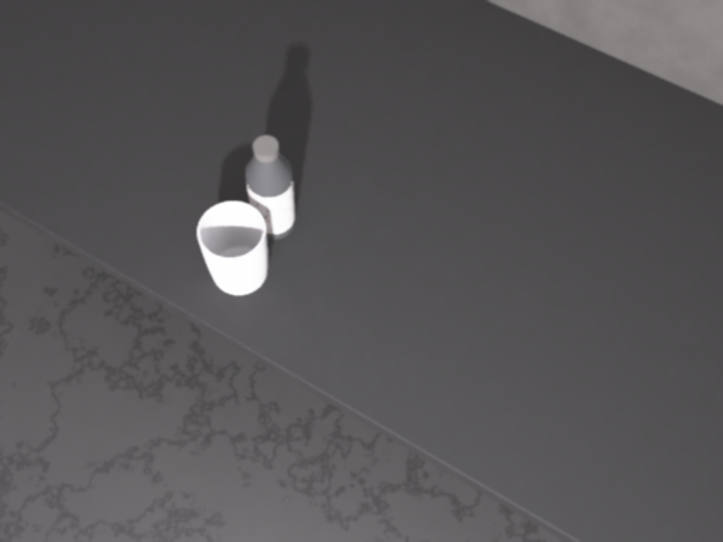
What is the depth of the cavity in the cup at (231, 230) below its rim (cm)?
10.2 cm
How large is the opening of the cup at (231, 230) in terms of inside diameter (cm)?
7.8 cm
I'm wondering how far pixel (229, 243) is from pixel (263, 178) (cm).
13.4 cm
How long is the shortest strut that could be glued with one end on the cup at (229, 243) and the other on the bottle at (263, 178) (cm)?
1.8 cm
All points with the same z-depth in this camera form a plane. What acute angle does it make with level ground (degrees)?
27°
